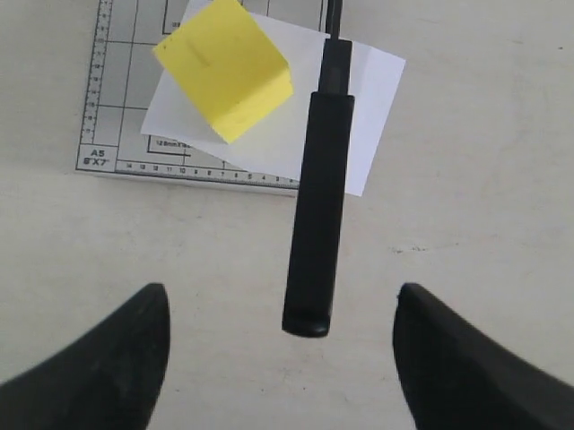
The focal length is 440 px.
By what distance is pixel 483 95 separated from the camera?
1.152ft

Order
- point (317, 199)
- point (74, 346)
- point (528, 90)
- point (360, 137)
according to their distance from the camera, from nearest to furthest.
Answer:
point (74, 346)
point (317, 199)
point (360, 137)
point (528, 90)

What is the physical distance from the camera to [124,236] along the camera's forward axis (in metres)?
0.367

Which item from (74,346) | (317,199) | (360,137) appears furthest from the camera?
(360,137)

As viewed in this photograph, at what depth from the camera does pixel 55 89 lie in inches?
15.13

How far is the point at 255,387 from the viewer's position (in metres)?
0.347

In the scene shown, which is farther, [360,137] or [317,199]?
[360,137]

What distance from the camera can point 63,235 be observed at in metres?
0.372

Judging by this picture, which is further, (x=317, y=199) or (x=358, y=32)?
(x=358, y=32)

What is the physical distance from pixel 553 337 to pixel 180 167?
30.4cm

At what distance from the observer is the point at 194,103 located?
0.892ft

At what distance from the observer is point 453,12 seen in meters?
0.360

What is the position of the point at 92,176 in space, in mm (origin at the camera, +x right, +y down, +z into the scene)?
(-159, -12, 374)

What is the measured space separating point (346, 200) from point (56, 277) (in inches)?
9.72

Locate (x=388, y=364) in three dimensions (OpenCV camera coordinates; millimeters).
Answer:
(81, 133, 340)

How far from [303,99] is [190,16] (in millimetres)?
110

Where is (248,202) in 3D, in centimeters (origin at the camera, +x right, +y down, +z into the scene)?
(-2.7, 1.0, 36.0)

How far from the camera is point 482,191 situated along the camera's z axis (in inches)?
13.57

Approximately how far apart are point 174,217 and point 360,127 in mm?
166

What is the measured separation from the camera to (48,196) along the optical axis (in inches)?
14.79

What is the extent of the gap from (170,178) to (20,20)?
0.703 ft

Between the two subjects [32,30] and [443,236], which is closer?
[443,236]

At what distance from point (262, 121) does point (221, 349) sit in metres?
0.182
